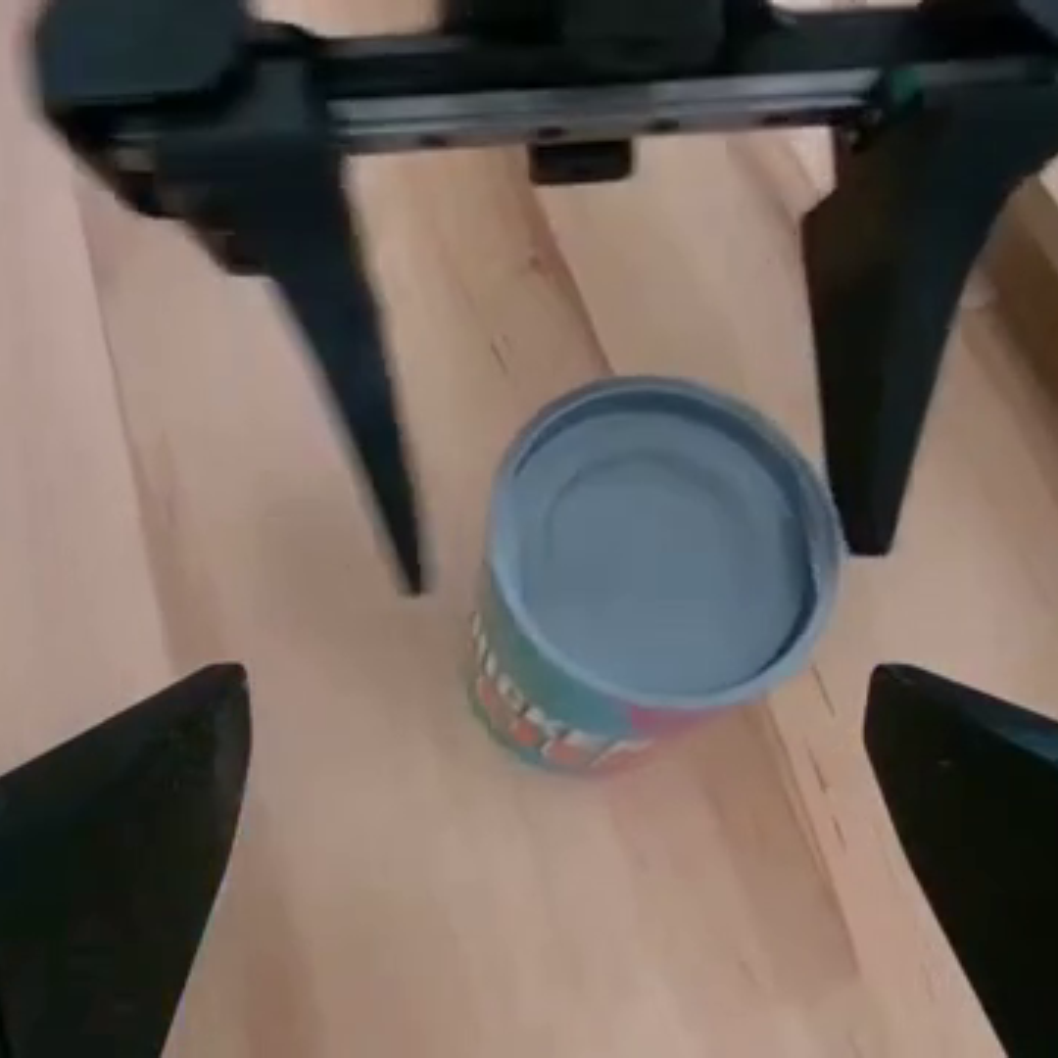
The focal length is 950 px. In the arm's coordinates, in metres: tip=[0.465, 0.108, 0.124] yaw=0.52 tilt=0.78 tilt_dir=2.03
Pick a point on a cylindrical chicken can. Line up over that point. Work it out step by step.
Cylindrical chicken can: pixel (656, 577)
Going straight down, the gripper lands at: (498, 828)
Offset right in the picture: about 0.021 m
Offset up in the picture: about 0.031 m
Picture right, in the arm's axes = (cos(yaw), sin(yaw)) = (cos(0.52), sin(0.52)) = (0.868, 0.497)
Picture up, in the arm's axes = (-sin(yaw), cos(yaw)) = (-0.497, 0.868)
Move = offset right * picture right + offset up * picture up = 0.021 * (0.868, 0.497) + 0.031 * (-0.497, 0.868) = (0.003, 0.037) m
New position = tip + move = (0.465, 0.108) + (0.003, 0.037) = (0.468, 0.145) m
Length of the move = sqrt(0.003^2 + 0.037^2) = 0.037 m
Lined up before the move (within 0.02 m)? 0.037 >= 0.02, so no
